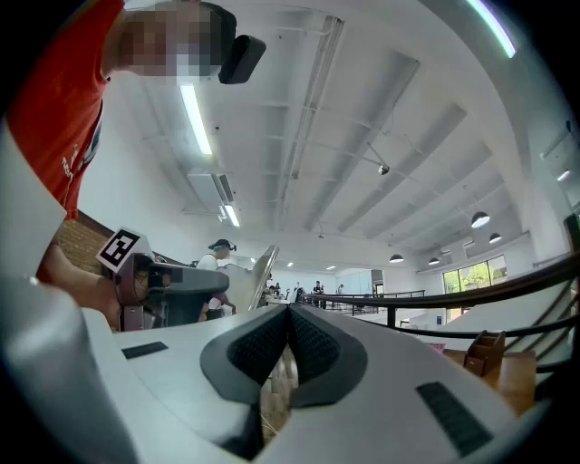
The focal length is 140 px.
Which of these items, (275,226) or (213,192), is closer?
(213,192)

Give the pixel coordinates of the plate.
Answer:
(252, 271)

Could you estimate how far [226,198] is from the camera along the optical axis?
2.838m

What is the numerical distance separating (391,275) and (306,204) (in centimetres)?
551.2

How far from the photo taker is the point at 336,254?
216.27 inches

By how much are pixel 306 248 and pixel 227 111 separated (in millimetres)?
4833

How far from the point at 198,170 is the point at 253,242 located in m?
3.372

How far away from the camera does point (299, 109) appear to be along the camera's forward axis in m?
1.587

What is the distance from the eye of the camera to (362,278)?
593.5 centimetres

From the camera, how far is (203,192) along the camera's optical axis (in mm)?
2642

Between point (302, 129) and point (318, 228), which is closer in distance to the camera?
point (302, 129)

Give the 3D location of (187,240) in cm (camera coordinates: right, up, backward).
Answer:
(-326.4, -24.8, -370.2)

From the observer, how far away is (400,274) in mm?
5658

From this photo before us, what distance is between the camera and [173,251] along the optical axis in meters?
3.103

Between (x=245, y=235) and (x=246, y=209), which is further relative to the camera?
(x=245, y=235)

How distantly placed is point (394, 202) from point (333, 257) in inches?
120.63

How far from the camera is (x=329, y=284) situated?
5.714 m

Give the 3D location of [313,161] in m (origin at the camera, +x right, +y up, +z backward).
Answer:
(0.480, 1.541, -2.755)
